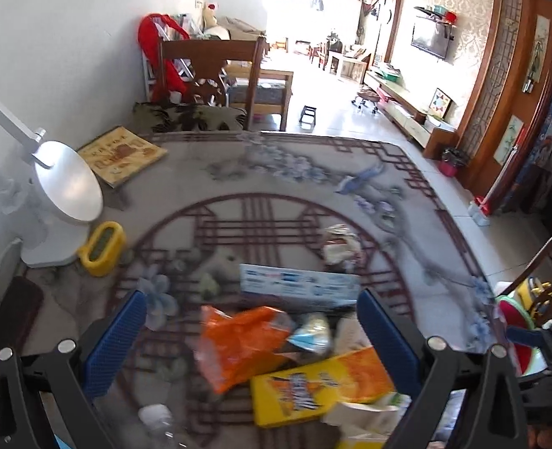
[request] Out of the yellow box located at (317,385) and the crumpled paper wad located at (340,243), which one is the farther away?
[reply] The crumpled paper wad
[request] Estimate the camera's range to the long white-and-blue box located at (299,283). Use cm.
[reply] Around 29.2 cm
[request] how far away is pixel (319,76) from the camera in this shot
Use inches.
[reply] Around 151.8 in
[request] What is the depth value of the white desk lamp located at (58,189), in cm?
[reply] Around 27.2 cm
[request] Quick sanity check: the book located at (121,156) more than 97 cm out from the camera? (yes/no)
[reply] No
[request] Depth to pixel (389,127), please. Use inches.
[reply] Around 109.2 in
